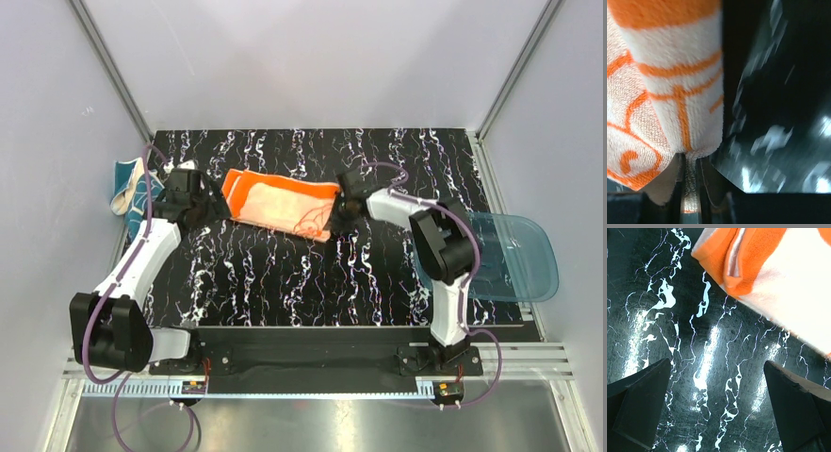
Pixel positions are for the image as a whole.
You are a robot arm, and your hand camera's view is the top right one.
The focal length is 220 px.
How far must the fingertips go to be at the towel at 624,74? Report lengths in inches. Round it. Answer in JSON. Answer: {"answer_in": 3}
